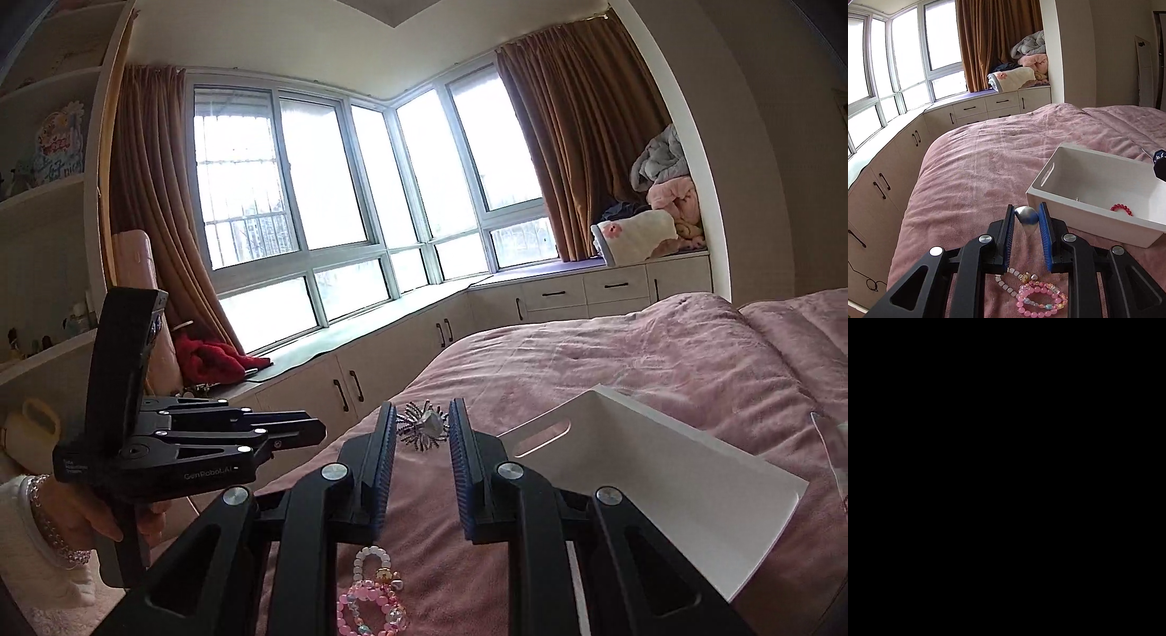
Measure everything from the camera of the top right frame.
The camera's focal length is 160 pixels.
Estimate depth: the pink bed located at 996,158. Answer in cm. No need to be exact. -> 56 cm.
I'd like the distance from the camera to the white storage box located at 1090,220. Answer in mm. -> 251 mm.
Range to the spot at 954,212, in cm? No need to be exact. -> 38 cm.
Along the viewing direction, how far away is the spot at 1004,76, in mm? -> 1502 mm.
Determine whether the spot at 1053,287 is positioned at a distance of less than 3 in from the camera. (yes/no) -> No.
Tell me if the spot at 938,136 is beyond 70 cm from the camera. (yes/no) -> Yes.
